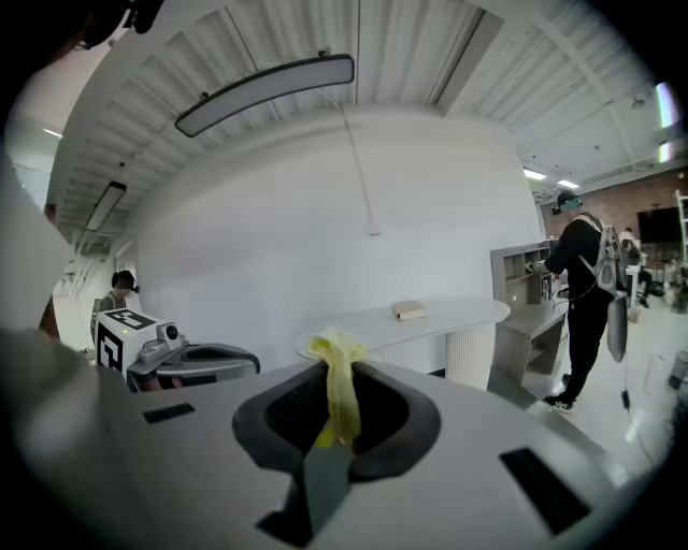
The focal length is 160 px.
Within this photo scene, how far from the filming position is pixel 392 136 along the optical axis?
3.550ft

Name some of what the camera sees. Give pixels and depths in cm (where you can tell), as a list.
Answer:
- book (410, 309): 86.3 cm
- bunched cloth (337, 387)

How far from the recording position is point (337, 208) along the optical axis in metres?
1.140

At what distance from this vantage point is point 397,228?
113.2 cm

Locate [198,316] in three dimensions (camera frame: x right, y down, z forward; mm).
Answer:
(-1410, 381, 1241)

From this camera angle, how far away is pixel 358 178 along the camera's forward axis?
3.672 ft

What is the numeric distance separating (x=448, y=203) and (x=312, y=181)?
1.094 meters

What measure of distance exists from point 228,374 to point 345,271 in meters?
1.060

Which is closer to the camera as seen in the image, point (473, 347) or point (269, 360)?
point (473, 347)

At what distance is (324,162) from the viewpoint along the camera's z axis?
3.673ft

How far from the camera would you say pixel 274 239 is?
116.9cm

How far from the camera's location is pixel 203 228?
1.188 m

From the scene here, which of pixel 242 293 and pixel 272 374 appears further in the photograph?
pixel 242 293

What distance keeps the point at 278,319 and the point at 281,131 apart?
1645mm

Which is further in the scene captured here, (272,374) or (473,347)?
(473,347)

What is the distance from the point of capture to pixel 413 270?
114.6 centimetres

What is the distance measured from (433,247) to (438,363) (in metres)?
0.892

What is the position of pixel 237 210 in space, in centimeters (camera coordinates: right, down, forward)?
(-89.8, -56.7, 116.7)
